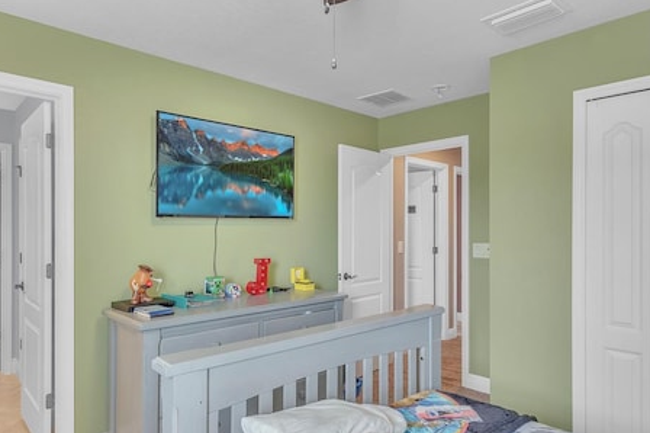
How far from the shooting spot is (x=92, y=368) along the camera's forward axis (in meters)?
2.56

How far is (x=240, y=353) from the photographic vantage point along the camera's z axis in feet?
4.71

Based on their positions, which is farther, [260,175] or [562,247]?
[260,175]

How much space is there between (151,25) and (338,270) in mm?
2223

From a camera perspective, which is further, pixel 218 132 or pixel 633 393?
pixel 218 132

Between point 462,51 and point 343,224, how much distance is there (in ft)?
5.02

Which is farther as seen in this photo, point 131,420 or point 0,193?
point 0,193

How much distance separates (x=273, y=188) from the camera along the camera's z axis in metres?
3.53

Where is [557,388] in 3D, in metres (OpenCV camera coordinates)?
(1.33, 0.99, 2.70)

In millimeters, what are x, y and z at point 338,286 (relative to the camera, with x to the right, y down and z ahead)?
(107, 589, 3812)

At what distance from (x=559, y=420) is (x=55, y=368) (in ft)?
9.47

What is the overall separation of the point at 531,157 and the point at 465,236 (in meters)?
1.24

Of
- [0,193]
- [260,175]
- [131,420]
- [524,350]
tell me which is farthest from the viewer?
[0,193]

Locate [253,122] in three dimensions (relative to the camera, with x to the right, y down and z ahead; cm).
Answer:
(-55, -71, 346)

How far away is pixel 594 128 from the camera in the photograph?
8.51 feet

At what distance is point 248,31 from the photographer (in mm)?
2572

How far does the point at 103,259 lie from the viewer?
103 inches

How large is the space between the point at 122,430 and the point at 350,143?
2.94m

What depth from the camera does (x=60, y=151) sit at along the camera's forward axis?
8.09 feet

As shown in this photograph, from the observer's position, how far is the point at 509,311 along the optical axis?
291cm

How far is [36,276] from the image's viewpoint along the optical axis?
103 inches

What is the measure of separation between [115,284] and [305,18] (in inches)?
73.4

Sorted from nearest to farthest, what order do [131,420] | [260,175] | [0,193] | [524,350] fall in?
1. [131,420]
2. [524,350]
3. [260,175]
4. [0,193]
